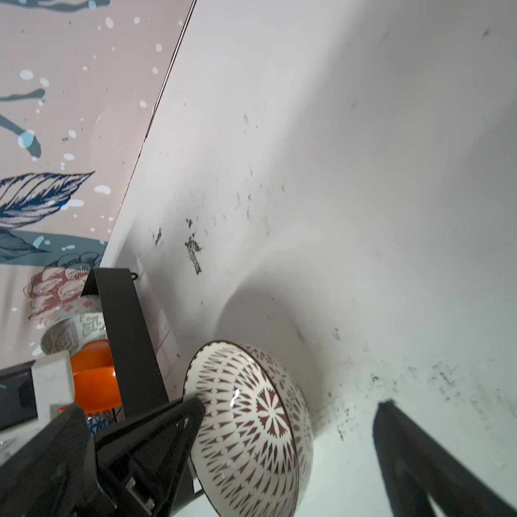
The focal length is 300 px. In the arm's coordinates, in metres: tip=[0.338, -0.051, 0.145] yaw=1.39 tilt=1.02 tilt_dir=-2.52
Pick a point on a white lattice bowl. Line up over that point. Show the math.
White lattice bowl: at (251, 452)
Going straight down, the gripper lands at: (394, 361)
Gap right in the image ~ -0.106 m
Gap up in the image ~ -0.076 m
Image right, in the arm's axes = (cos(yaw), sin(yaw)) = (cos(1.39), sin(1.39)) = (0.180, 0.984)
Image up, in the arm's axes = (-sin(yaw), cos(yaw)) = (-0.984, 0.180)
Move = gap right * image right + gap up * image up = -0.106 * (0.180, 0.984) + (-0.076) * (-0.984, 0.180) = (0.056, -0.118) m
New position = tip + move = (0.338, -0.051) + (0.056, -0.118) = (0.394, -0.169) m
Distance to move = sqrt(0.056**2 + (-0.118)**2) = 0.131 m
Lined up to begin with (within 0.02 m)? 0.131 >= 0.02, so no
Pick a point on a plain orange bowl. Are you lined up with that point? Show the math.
Plain orange bowl: at (96, 391)
Going straight down, the gripper lands at: (394, 361)
Gap right in the image ~ -0.374 m
Gap up in the image ~ -0.080 m
Image right, in the arm's axes = (cos(yaw), sin(yaw)) = (cos(1.39), sin(1.39)) = (0.180, 0.984)
Image up, in the arm's axes = (-sin(yaw), cos(yaw)) = (-0.984, 0.180)
Move = gap right * image right + gap up * image up = -0.374 * (0.180, 0.984) + (-0.080) * (-0.984, 0.180) = (0.011, -0.382) m
New position = tip + move = (0.338, -0.051) + (0.011, -0.382) = (0.349, -0.433) m
Distance to move = sqrt(0.011**2 + (-0.382)**2) = 0.382 m
Lined up (within 0.02 m)? 0.382 >= 0.02, so no
